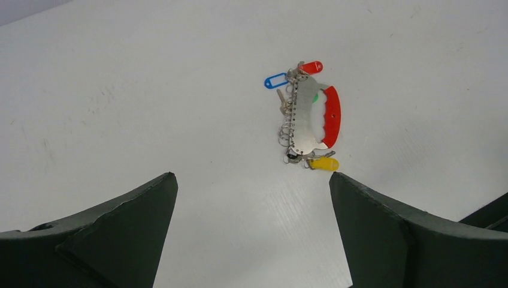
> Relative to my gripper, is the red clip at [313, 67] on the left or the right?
right
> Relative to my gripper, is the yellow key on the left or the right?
right
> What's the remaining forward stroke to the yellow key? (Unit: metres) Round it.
0.18
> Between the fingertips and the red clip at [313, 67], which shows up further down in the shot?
the fingertips
